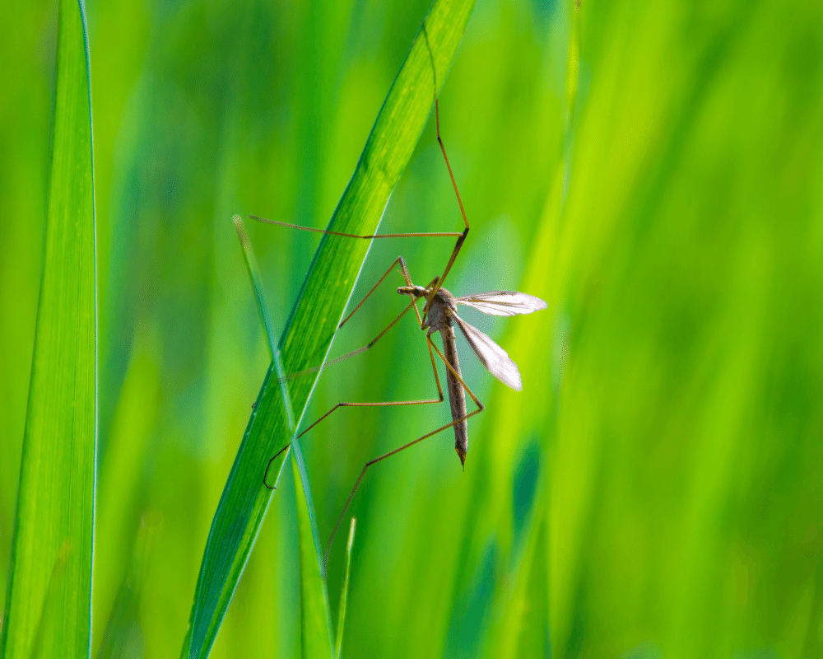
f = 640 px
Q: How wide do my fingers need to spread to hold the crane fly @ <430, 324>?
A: approx. 0.035 m
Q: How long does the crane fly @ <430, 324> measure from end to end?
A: approx. 0.063 m
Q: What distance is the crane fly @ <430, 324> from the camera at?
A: approx. 0.078 m
